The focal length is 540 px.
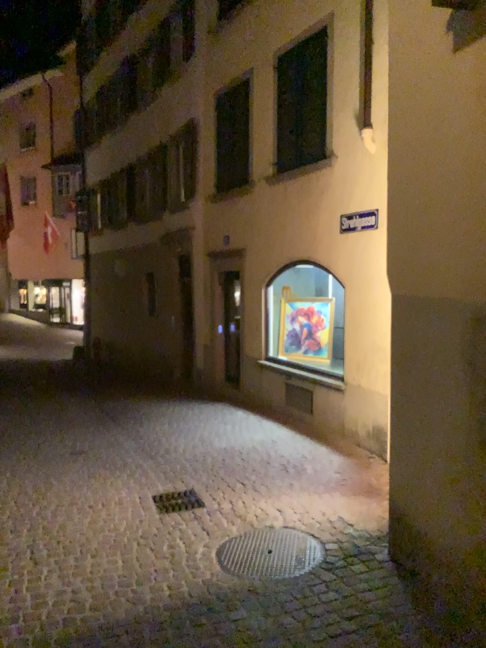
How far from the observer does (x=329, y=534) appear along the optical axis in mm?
3857

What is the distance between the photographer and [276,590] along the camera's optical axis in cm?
315

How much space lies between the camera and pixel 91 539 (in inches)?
152

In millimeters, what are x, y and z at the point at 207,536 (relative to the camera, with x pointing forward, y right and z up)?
(3893, -247, -1580)

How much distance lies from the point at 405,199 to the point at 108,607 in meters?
2.88

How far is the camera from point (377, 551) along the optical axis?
139 inches

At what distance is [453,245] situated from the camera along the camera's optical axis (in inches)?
111

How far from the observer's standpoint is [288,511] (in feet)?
14.1

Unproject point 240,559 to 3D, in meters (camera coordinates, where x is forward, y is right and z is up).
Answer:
(3.53, -0.01, -1.58)

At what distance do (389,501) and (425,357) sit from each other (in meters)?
1.02

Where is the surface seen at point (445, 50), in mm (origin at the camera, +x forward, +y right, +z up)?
(2824, 1061, 1388)

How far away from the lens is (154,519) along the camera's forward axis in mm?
4227

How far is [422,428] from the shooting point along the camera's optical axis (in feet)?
10.3

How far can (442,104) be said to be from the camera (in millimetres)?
2844

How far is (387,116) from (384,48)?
459 millimetres

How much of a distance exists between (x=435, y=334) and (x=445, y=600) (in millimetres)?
1416
